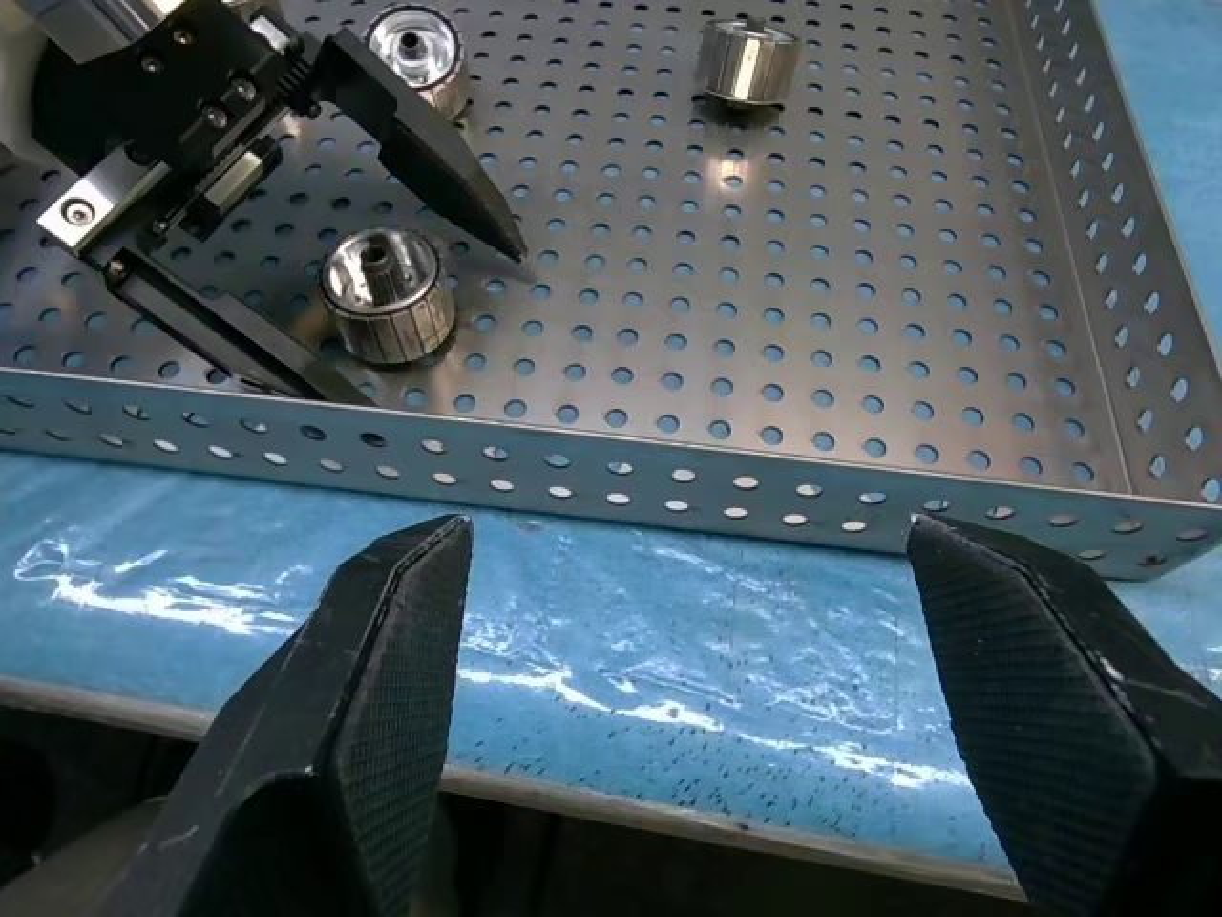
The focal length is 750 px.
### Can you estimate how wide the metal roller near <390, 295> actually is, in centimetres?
3.4 cm or so.

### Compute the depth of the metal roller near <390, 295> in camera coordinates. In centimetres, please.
Close to 20.5 cm.

